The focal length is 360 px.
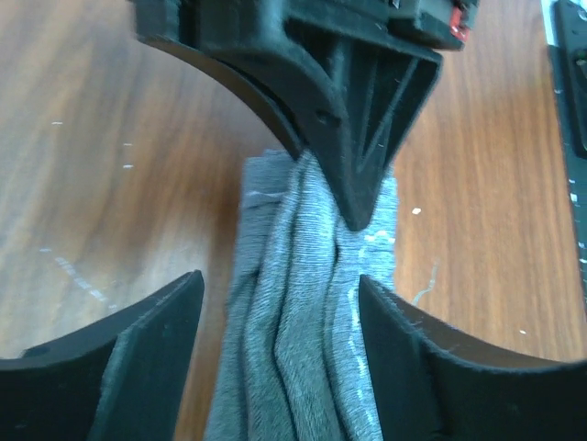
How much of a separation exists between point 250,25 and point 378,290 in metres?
0.089

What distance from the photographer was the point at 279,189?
17.3 centimetres

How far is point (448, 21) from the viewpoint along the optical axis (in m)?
0.114

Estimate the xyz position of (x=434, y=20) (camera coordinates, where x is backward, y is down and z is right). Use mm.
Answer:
(-106, -61, 41)

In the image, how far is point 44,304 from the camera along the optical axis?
14.8cm

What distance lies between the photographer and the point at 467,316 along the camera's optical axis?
0.229m

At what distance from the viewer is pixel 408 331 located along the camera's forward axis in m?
0.088

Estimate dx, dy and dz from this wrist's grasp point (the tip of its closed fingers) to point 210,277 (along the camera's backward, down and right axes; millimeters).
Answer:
(-28, 2, -36)

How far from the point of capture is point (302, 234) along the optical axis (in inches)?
5.46

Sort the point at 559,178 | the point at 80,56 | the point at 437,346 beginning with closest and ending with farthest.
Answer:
the point at 437,346 → the point at 80,56 → the point at 559,178

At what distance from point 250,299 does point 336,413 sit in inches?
2.30

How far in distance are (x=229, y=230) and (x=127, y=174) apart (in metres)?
0.057

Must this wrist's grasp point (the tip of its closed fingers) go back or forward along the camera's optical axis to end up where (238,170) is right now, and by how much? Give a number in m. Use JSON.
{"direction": "forward", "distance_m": 0.050}

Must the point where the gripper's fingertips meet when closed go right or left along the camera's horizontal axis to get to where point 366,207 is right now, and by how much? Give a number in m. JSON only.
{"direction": "right", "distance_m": 0.038}

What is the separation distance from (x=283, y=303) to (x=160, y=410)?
5.6 cm

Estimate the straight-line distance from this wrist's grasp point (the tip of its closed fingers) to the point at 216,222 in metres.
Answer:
0.056

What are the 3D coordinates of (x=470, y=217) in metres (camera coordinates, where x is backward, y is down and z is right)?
(-0.256, -0.004, 0.123)

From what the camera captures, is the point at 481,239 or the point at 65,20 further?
the point at 481,239

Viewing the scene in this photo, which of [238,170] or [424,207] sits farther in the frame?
[424,207]

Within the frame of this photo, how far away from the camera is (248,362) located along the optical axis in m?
0.141

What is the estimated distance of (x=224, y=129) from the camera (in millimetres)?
202

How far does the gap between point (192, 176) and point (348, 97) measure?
0.102 m

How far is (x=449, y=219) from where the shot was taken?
248 mm

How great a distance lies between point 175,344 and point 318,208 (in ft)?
0.227

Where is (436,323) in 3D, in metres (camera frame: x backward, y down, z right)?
(-0.093, 0.026, 0.036)

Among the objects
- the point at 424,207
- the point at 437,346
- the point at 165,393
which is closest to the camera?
the point at 437,346

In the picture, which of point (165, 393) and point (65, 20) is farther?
point (65, 20)
